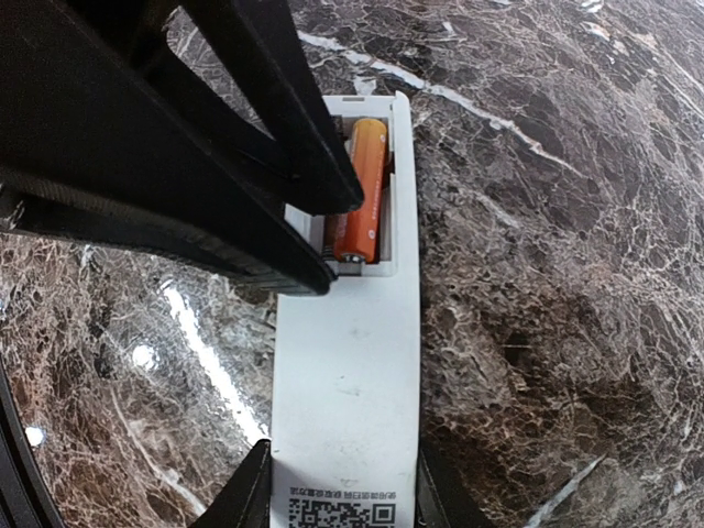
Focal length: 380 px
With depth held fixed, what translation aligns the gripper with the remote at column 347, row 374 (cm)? 0.1 centimeters right / 2.7 centimeters up
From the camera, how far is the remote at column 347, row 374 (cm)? about 8.6 centimeters
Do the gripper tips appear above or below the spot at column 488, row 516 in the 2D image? above
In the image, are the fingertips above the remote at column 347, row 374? no
